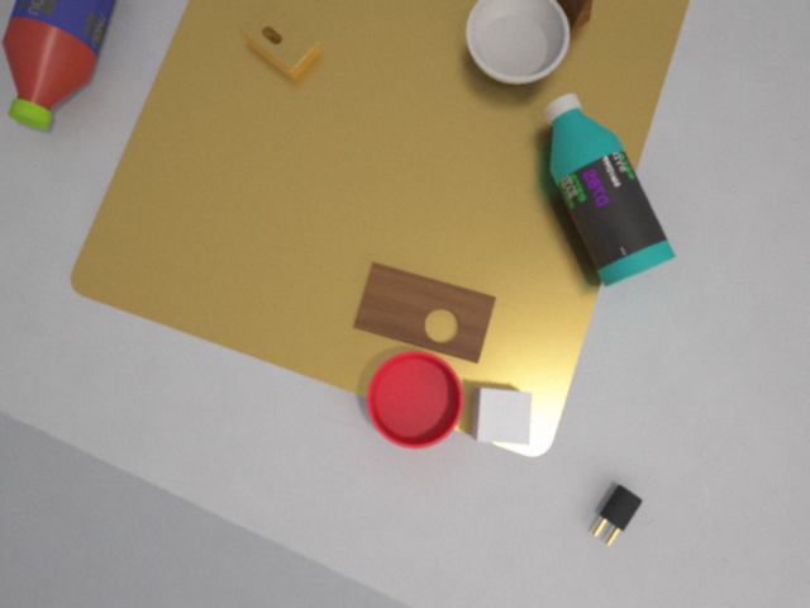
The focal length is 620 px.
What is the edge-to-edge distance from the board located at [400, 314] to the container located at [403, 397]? About 0.7 centimetres.
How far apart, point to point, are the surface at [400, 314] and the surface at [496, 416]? About 11.9 centimetres.
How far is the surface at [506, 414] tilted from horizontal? About 0°.
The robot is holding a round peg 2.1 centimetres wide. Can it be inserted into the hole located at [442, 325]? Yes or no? Yes.
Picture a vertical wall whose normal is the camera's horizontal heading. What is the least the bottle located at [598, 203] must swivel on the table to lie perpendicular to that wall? About 25°.
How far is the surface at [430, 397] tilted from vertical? About 90°.
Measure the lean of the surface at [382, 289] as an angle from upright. About 90°.
